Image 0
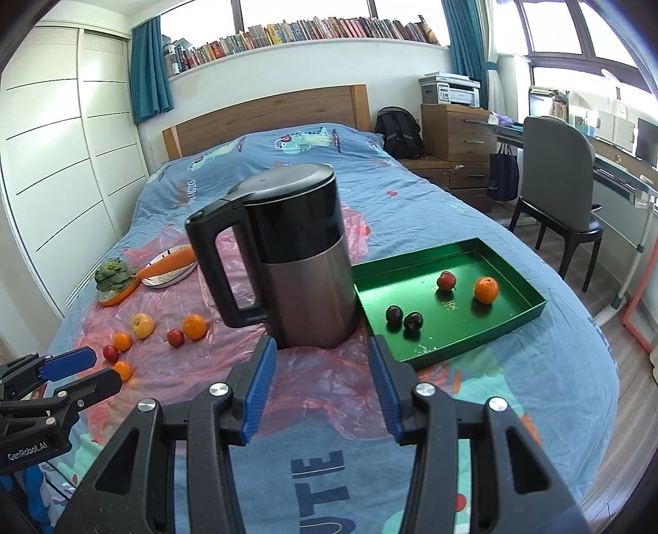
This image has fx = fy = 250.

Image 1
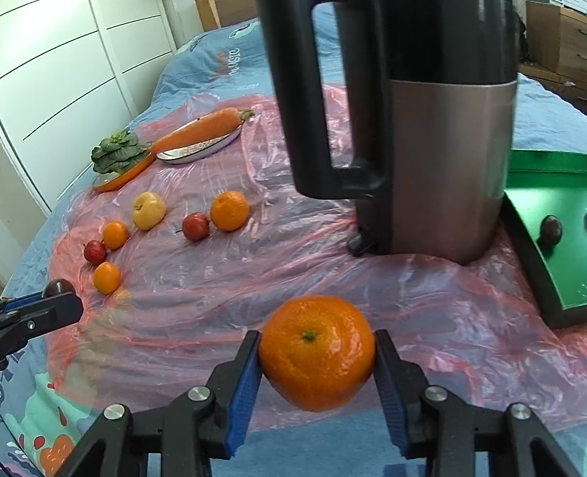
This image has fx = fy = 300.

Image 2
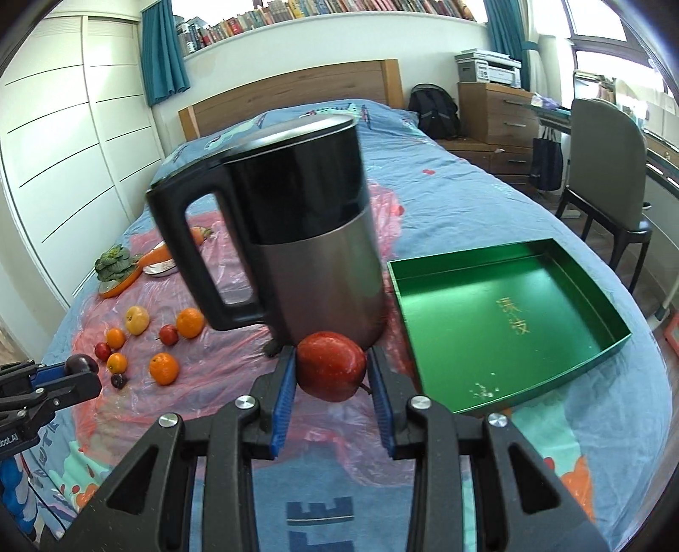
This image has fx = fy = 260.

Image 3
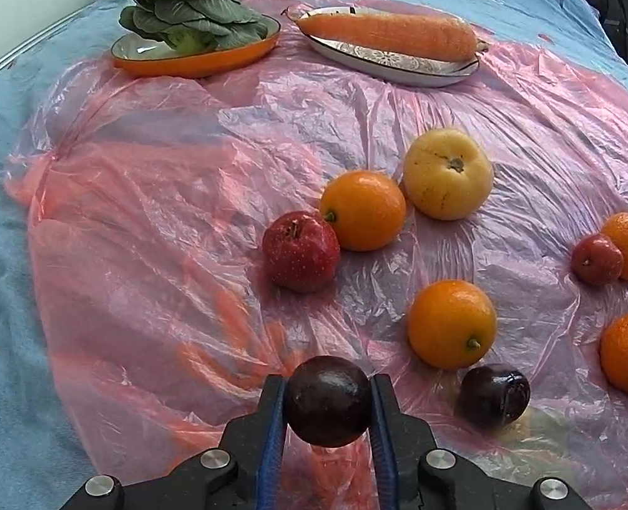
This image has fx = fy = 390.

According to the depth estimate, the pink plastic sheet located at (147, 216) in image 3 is 6.7 in from the camera.
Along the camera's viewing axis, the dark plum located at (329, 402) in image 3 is 3.8 in out.
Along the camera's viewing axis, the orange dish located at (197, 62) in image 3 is 11.1 in out.
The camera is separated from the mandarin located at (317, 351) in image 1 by 3.6 in.
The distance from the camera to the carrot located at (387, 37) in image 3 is 12.6 in.
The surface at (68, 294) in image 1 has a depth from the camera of 5.2 in.
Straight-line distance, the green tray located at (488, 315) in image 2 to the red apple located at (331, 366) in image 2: 10.3 in.
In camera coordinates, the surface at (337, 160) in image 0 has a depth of 49.2 in.
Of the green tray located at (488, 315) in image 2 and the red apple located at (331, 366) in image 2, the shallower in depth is the red apple.
